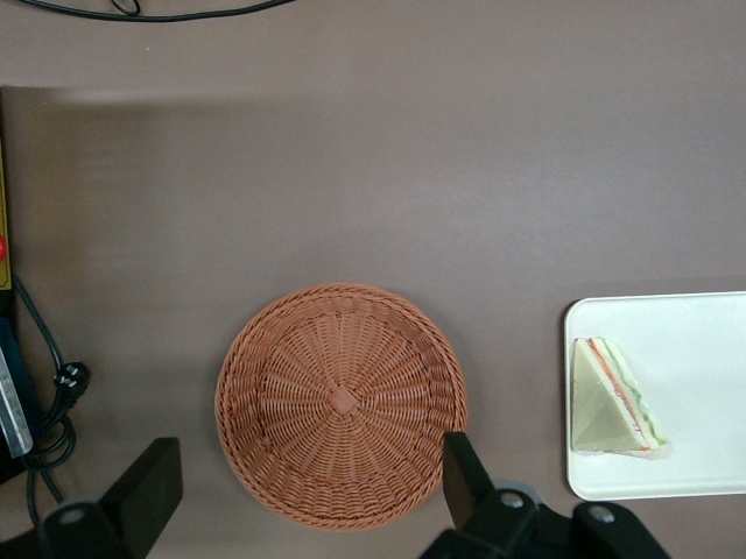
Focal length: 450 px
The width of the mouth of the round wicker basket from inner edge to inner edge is 27 cm.
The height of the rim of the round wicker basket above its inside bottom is 4 cm.
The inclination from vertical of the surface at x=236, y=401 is 33°.
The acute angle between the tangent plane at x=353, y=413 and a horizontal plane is 1°.
